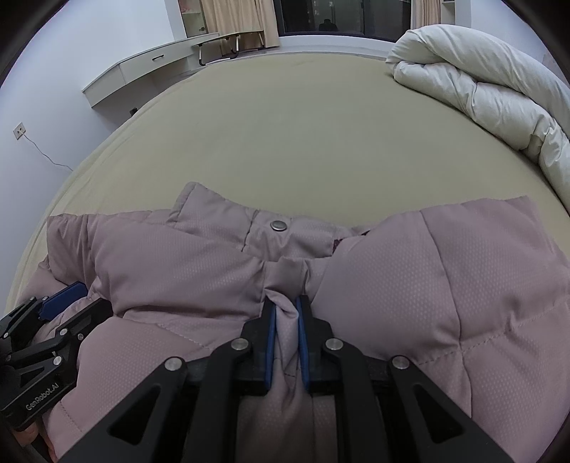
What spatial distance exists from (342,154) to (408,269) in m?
0.158

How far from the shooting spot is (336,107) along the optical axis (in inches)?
11.38

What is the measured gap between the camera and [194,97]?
0.428 meters

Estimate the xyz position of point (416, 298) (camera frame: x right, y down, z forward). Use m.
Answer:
(0.061, 0.024, 0.087)

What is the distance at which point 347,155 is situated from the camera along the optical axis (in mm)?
208

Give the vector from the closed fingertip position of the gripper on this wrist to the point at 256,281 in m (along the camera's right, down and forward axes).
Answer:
(-0.019, -0.015, -0.001)

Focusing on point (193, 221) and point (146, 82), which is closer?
point (193, 221)

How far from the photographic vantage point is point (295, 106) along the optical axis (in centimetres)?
29.9

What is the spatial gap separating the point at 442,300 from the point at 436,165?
0.637ft

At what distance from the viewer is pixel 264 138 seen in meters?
0.242

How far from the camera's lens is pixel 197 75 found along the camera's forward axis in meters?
0.674

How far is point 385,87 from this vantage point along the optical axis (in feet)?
1.221

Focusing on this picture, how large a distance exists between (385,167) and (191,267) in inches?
7.73

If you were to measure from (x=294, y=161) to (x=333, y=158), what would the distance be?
4.1 centimetres

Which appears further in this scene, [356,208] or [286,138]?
[286,138]

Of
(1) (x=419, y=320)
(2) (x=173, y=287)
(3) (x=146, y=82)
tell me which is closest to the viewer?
(1) (x=419, y=320)

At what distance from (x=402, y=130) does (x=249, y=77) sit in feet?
1.559

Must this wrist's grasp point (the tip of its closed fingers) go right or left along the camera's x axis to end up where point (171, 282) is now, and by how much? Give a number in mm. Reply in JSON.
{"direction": "left", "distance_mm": 76}

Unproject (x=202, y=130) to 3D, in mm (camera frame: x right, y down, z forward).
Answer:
(-128, -177, 283)

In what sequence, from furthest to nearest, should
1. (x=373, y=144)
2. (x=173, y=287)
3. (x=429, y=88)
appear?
(x=429, y=88) > (x=373, y=144) > (x=173, y=287)

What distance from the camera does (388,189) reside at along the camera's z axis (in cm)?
17.6

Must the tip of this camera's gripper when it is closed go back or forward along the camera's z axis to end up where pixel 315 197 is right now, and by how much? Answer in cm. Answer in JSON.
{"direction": "forward", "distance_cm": 4.7}

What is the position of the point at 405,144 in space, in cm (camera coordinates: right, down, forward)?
(14.8, -12.7, 22.1)

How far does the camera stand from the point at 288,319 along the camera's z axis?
0.107 meters

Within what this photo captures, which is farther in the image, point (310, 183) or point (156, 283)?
point (310, 183)

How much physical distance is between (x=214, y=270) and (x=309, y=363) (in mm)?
83

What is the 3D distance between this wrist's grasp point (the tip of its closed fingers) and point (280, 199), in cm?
9.0
